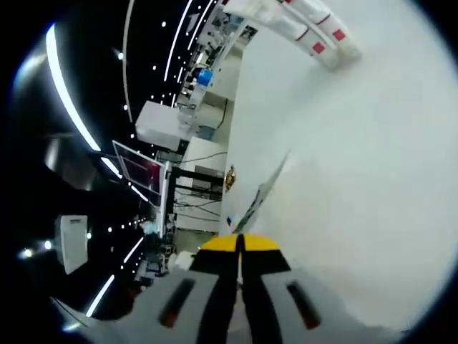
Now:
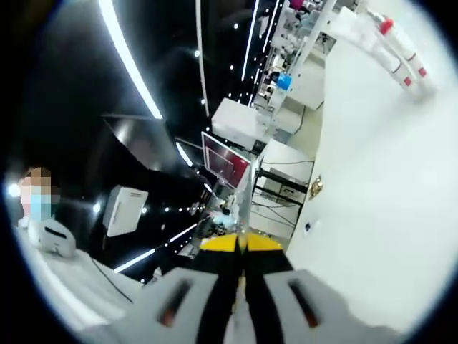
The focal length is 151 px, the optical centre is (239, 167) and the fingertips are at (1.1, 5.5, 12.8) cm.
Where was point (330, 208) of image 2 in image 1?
[245, 198]
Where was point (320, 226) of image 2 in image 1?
[240, 217]
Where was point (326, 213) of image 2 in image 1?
[244, 201]
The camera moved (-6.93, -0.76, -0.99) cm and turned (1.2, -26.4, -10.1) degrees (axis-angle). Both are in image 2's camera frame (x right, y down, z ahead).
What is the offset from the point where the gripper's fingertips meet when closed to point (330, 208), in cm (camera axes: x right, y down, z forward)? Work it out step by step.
Match in image 1: (245, 198)
Lens distortion: too large to triangulate
Estimated depth ≈ 29.6 cm
Right of the camera ≈ 21.2 cm
Down from the camera ≈ 9.6 cm
From the fingertips = (right, down, depth) − fingertips = (21.2, 9.6, 29.6) − (1.1, 5.5, 12.8) = (20.1, 4.1, 16.8) cm
Between the fingers? no
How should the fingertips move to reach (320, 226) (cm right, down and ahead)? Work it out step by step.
Match in image 1: (240, 217)
Lens distortion: too large to triangulate
Estimated depth ≈ 30.2 cm
Right of the camera ≈ 19.3 cm
Down from the camera ≈ 14.1 cm
From the fingertips = (right, down, depth) − fingertips = (19.3, 14.1, 30.2) − (1.1, 5.5, 12.8) = (18.2, 8.6, 17.4) cm
Between the fingers? no
